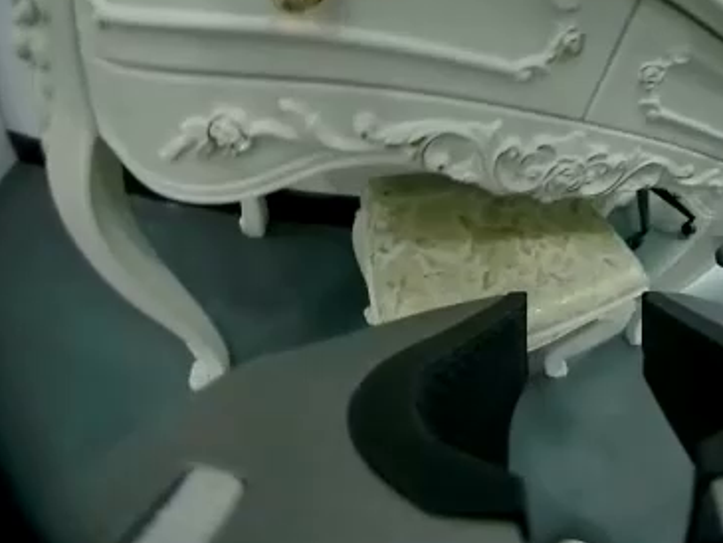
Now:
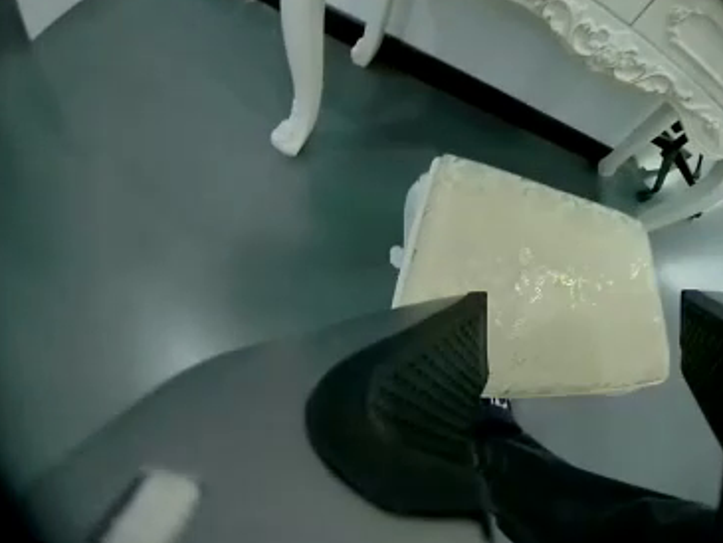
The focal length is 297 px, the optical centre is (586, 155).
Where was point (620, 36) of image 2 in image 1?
[574, 142]
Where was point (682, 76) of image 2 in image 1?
[676, 152]
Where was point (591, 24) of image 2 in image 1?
[518, 146]
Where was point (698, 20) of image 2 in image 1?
[681, 73]
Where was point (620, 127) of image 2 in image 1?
hidden
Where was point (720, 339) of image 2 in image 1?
on the gripper
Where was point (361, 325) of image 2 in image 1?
on the gripper
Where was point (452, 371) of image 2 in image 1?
on the gripper
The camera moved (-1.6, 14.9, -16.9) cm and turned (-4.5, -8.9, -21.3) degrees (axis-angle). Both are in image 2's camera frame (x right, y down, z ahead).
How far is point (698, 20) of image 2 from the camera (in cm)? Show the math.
Match in image 1: (681, 73)
Lens distortion: too large to triangulate
Depth by eye ≈ 40.8 cm
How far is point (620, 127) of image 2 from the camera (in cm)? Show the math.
Match in image 1: hidden, so can't triangulate
Depth by eye ≈ 111.7 cm
